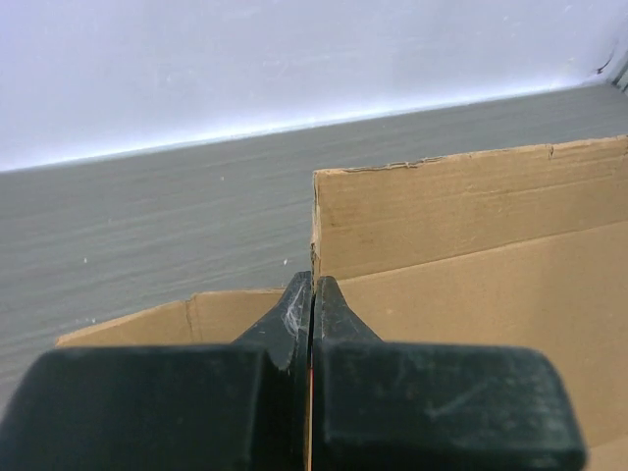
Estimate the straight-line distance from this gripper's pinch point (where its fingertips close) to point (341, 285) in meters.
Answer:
0.042

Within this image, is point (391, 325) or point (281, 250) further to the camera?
point (281, 250)

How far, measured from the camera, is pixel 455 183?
0.582 ft

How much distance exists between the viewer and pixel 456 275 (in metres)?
0.199

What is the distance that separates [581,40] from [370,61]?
1.174 ft

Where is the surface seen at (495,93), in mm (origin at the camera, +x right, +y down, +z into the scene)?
(291, -232, 614)

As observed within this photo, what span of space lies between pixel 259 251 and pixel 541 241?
266mm

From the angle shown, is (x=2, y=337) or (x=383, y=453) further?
(x=2, y=337)

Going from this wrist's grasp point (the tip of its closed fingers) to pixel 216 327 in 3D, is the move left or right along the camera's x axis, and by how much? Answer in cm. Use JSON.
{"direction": "left", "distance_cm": 4.8}

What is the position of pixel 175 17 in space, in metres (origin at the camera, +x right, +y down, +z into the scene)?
(-0.148, -0.234, 0.405)

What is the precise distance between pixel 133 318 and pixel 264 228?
250 millimetres

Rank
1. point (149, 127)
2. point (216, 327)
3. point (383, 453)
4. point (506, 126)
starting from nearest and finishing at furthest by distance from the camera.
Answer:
point (383, 453), point (216, 327), point (149, 127), point (506, 126)

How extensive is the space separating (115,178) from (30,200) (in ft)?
0.300

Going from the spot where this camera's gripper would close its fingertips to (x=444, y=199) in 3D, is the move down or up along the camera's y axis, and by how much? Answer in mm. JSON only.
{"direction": "up", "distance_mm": 35}

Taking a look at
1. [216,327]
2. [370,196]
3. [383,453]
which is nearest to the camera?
[383,453]

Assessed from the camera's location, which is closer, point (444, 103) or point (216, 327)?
point (216, 327)

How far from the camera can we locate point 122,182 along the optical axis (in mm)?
454

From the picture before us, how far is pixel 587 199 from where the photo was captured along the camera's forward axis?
0.671ft

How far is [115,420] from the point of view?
0.100 feet

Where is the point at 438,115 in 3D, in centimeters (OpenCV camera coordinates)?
(18.5, -18.2, 57.2)

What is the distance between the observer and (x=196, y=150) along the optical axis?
0.495 m

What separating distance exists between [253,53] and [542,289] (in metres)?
0.403

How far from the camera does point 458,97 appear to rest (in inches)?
23.52

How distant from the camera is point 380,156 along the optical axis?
50.6 cm

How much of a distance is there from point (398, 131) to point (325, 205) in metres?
0.413

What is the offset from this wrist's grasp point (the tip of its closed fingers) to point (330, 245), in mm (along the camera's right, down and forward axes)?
(9, -13, 28)

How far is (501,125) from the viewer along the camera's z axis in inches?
22.23
